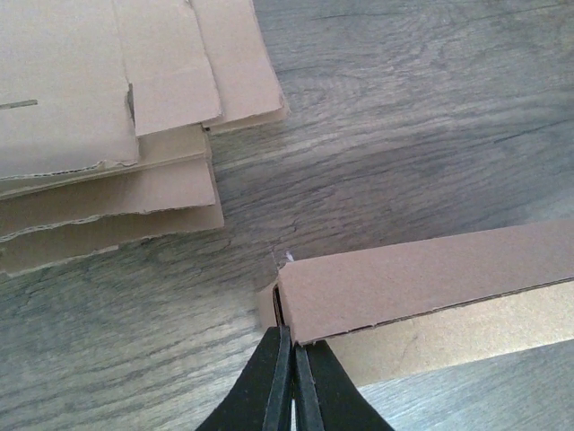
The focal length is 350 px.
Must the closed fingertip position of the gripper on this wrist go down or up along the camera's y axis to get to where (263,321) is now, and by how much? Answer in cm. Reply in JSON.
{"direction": "down", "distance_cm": 2.8}

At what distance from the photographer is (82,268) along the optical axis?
0.717 feet

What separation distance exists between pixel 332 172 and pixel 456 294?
0.169m

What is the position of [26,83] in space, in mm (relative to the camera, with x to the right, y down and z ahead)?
(-181, -92, 238)

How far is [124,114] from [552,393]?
34.5 centimetres

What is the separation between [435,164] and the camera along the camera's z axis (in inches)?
10.49

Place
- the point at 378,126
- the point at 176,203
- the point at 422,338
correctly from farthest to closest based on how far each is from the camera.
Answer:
the point at 378,126, the point at 176,203, the point at 422,338

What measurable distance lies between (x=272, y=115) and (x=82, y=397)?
0.675 ft

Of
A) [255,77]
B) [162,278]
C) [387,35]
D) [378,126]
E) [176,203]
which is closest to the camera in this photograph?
[176,203]

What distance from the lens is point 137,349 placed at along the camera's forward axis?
0.692 ft

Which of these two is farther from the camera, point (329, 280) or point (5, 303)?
point (5, 303)

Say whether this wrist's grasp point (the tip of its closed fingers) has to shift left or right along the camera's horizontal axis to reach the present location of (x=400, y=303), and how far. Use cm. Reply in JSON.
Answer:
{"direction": "right", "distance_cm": 2.8}

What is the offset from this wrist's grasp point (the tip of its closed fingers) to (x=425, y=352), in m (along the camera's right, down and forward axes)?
(0.036, 0.002, 0.001)

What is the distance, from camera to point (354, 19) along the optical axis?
11.51 inches

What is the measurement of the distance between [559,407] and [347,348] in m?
0.237

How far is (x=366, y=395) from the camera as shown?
21.9cm

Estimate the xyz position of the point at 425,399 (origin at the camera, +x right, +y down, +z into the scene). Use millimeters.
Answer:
(87, 116, 223)

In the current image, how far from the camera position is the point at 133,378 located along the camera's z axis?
0.678ft

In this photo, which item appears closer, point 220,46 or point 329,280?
point 329,280

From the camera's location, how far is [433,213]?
0.841 ft

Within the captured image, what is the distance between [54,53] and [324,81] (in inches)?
7.71

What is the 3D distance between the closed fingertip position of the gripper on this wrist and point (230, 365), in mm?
137

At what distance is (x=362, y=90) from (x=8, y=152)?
0.817ft

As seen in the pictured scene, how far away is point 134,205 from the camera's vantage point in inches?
7.47

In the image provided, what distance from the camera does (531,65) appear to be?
0.302 meters

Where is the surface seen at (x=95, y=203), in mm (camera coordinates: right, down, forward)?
(-108, -8, 192)

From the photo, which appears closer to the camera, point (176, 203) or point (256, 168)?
point (176, 203)
